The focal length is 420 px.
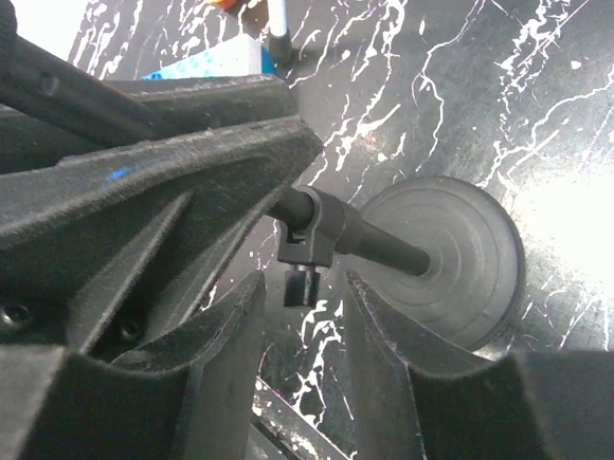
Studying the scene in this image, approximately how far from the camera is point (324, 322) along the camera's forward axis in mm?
306

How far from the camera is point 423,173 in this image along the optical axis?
279 mm

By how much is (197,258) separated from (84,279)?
28 mm

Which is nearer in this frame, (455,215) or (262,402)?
(455,215)

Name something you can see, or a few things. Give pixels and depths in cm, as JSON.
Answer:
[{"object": "microphone stand", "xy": [449, 256], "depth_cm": 24.6}]

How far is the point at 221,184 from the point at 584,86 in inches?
9.35

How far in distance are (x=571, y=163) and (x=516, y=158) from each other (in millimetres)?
29

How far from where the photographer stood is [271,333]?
0.329 meters

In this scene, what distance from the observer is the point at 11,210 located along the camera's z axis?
0.071m

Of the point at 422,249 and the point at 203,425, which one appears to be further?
the point at 422,249

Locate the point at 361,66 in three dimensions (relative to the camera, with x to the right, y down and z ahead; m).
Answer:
(0.041, -0.124, 0.313)

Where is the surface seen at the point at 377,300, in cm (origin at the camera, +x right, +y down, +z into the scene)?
(1.9, 1.9, 11.2)

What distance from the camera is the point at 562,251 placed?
0.233m

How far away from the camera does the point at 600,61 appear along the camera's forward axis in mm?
233

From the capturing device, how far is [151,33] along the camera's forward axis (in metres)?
0.453

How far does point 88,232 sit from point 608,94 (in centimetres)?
26.9

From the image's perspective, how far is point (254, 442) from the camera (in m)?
0.331

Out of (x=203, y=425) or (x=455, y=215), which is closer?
(x=203, y=425)
